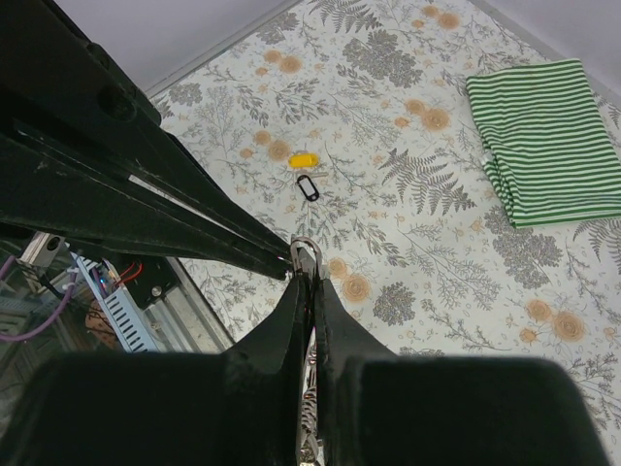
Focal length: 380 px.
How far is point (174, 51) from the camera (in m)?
0.724
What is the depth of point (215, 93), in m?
0.685
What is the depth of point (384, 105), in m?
0.646
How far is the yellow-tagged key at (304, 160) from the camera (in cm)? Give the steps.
True span ≈ 4.9 cm
Edges: (288, 160), (318, 160)
Apparent span = 318 - 288 = 30 px
Distance from the camera = focal length × true span / apparent span = 380 × 4.9 / 30 = 62.1 cm
